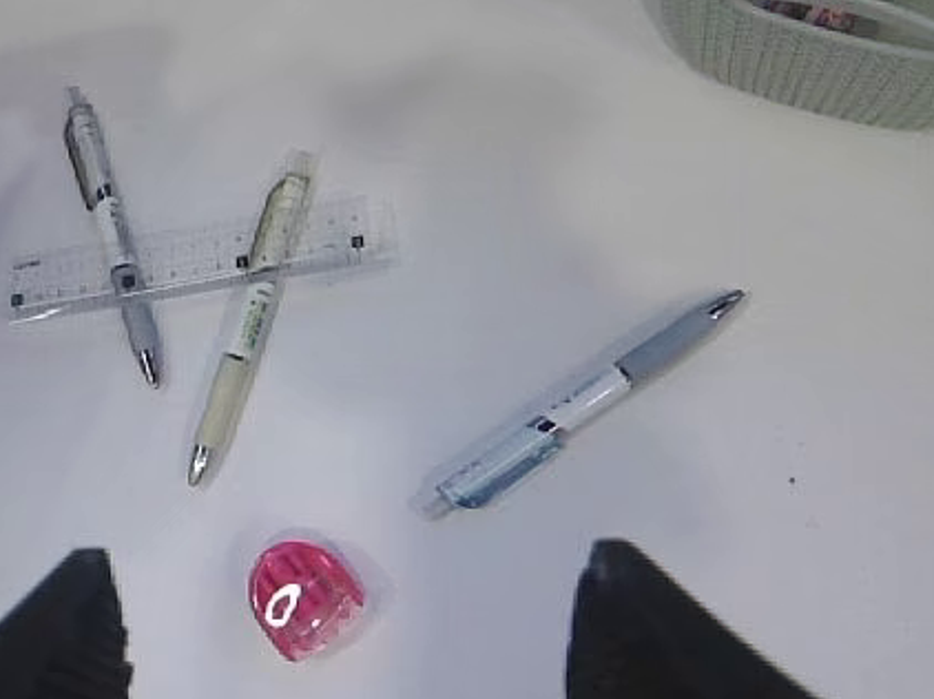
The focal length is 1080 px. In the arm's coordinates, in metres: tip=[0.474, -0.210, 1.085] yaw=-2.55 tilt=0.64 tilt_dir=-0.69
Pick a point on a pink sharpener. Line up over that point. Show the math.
Pink sharpener: at (304, 593)
Going straight down, the gripper lands at: (489, 556)
Offset right in the image ≈ -0.068 m
Offset up in the image ≈ -0.013 m
Image right, in the arm's axes = (cos(yaw), sin(yaw)) = (cos(-2.55), sin(-2.55)) = (-0.830, -0.558)
Image up, in the arm's axes = (-sin(yaw), cos(yaw)) = (0.558, -0.830)
Move = offset right × image right + offset up × image up = -0.068 × (-0.830, -0.558) + (-0.013) × (0.558, -0.830) = (0.049, 0.049) m
Target = tip + move = (0.474, -0.210) + (0.049, 0.049) = (0.523, -0.161) m
Distance to move = √(0.049² + 0.049²) = 0.069 m
Lined up already (within 0.02 m)? 0.069 ≥ 0.02, so no
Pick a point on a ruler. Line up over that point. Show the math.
Ruler: at (341, 240)
Going straight down, the gripper lands at: (489, 556)
Offset right in the image ≈ -0.058 m
Offset up in the image ≈ 0.131 m
Image right, in the arm's axes = (cos(yaw), sin(yaw)) = (cos(-2.55), sin(-2.55)) = (-0.830, -0.558)
Image up, in the arm's axes = (-sin(yaw), cos(yaw)) = (0.558, -0.830)
Move = offset right × image right + offset up × image up = -0.058 × (-0.830, -0.558) + 0.131 × (0.558, -0.830) = (0.121, -0.076) m
Target = tip + move = (0.474, -0.210) + (0.121, -0.076) = (0.595, -0.286) m
Distance to move = √(0.121² + (-0.076)²) = 0.143 m
Lined up already (within 0.02 m)? 0.143 ≥ 0.02, so no
